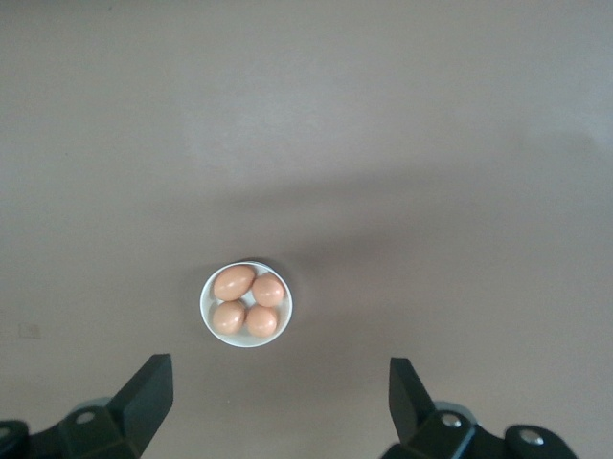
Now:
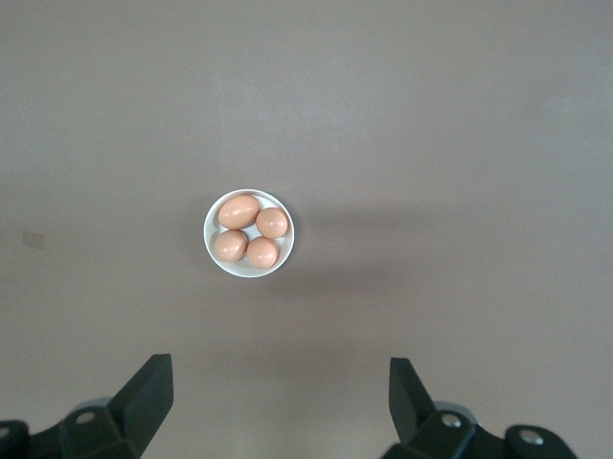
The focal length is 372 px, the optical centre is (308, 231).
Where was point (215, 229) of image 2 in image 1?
[212, 302]
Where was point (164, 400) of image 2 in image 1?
on the gripper
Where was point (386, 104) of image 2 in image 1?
[369, 158]
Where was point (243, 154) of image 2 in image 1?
[231, 223]
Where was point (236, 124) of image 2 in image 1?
[220, 195]
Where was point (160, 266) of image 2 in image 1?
[161, 341]
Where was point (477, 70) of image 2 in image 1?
[456, 113]
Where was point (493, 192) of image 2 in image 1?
[486, 230]
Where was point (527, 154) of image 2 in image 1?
[515, 189]
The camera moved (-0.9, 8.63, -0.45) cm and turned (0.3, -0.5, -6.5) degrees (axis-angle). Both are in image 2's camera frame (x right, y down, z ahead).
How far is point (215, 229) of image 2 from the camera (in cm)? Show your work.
Same point in image 1: (212, 302)
Lens distortion: small
Without the rotation = (212, 302) rotated by (-0.3, 0.5, 6.5) degrees = (208, 293)
Disparity in y = 293 - 229 = 64 px
Pixels from centre = 293 - 231 = 62 px
Depth = (focal length * move down - pixels from centre * move ahead) / disparity = (372 * 8.63 - 62 * (-0.45)) / 64 = (3210.36 - (-27.9)) / 64 = 3238.26 / 64 = 50.6 cm
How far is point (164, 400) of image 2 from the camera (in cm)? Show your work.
Same point in image 1: it moves with the camera, so can't triangulate
Depth ≈ 14.2 cm
